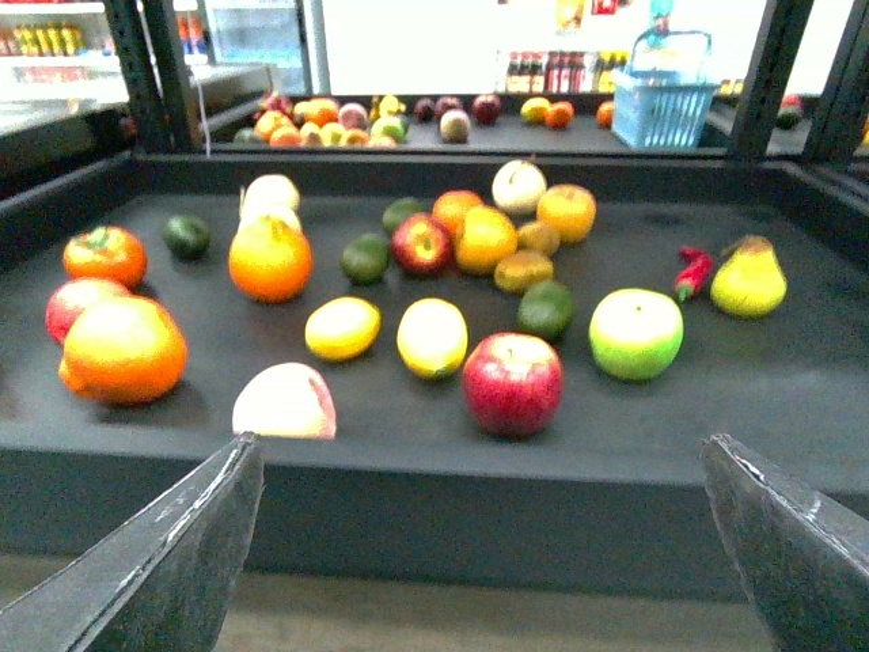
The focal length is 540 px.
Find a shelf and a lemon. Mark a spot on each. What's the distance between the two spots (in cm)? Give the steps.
Shelf: at (761, 409), depth: about 48.7 cm
Lemon: at (432, 338), depth: about 50.4 cm
Offset across the image: about 30.5 cm
Depth offset = 50.4 - 48.7 = 1.7 cm
Total distance = sqrt(offset across the image^2 + depth offset^2) = sqrt(30.5^2 + 1.7^2) = 30.5 cm
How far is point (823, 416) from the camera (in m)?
0.480
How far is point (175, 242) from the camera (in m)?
0.745
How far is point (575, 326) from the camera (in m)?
0.607
